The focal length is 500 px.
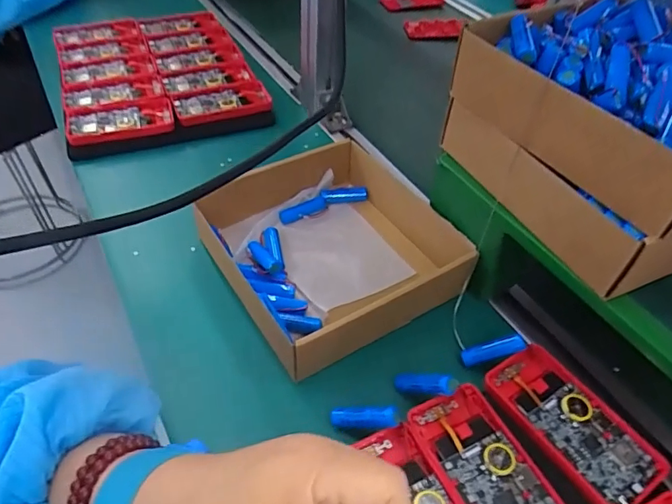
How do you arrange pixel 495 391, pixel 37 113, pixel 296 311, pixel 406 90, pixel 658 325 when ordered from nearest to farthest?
1. pixel 658 325
2. pixel 495 391
3. pixel 296 311
4. pixel 37 113
5. pixel 406 90

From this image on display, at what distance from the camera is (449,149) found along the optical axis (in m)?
0.45

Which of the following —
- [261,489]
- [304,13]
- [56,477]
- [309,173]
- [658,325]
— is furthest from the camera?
[304,13]

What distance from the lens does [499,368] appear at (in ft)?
1.32

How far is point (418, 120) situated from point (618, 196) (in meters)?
0.97

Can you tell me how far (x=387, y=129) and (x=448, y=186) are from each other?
848 mm

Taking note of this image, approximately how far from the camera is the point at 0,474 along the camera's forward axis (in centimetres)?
22.3

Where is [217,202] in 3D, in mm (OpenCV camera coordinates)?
(-118, -50, 501)

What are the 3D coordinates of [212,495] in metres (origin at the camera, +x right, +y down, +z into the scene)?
(-0.051, 0.101, 0.208)

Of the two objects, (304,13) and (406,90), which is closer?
(304,13)

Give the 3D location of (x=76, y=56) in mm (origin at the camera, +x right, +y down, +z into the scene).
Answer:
(-368, -276, 708)

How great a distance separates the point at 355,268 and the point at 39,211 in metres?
1.36

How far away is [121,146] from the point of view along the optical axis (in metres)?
0.59

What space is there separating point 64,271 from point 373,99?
95.2cm

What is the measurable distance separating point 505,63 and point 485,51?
0.069ft

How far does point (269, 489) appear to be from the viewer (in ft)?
0.67

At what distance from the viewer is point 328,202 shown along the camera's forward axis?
21.41 inches

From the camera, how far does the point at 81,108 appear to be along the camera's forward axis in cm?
62.2

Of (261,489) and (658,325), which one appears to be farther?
(658,325)

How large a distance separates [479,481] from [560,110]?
25.0 centimetres

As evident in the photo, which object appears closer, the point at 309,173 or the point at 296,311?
the point at 296,311

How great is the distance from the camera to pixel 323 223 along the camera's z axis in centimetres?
52.5

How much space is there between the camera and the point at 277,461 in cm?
21.3
